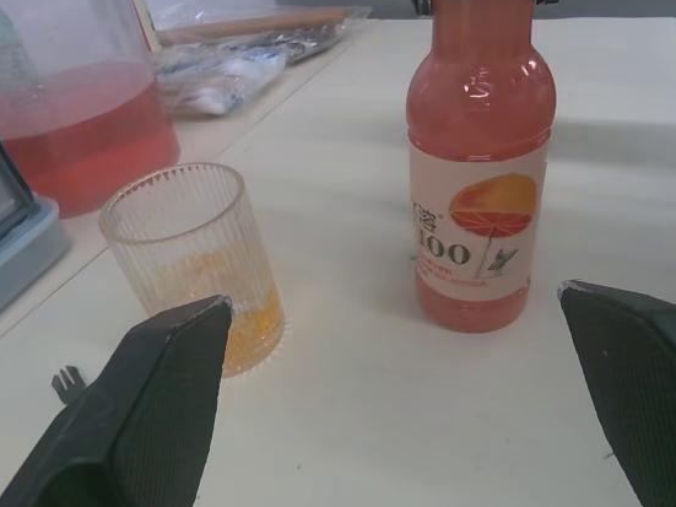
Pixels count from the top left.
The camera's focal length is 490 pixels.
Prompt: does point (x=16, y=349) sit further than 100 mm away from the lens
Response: yes

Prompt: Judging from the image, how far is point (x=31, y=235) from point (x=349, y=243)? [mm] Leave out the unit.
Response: 220

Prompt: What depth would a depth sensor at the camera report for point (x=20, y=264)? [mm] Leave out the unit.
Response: 330

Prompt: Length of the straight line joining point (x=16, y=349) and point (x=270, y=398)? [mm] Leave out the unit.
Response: 173

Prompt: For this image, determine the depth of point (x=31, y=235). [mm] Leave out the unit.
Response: 338

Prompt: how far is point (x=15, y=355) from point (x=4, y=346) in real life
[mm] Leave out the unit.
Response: 14

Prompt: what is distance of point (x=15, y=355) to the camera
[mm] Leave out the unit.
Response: 294

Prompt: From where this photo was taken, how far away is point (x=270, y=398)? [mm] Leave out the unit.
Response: 240

